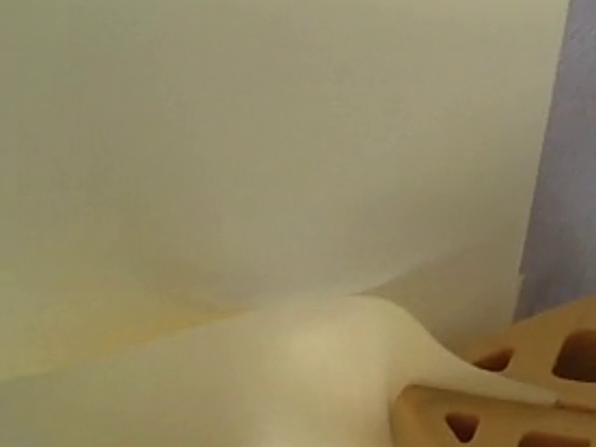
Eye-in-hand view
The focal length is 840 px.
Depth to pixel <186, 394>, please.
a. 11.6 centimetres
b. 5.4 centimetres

a

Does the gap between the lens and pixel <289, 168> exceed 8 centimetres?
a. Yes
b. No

a

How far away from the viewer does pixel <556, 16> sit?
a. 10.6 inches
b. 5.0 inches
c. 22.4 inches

b

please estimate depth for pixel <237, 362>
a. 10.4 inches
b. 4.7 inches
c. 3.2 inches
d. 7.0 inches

b

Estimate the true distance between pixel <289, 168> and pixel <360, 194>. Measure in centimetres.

1.2 centimetres.

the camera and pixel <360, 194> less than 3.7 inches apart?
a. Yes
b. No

b

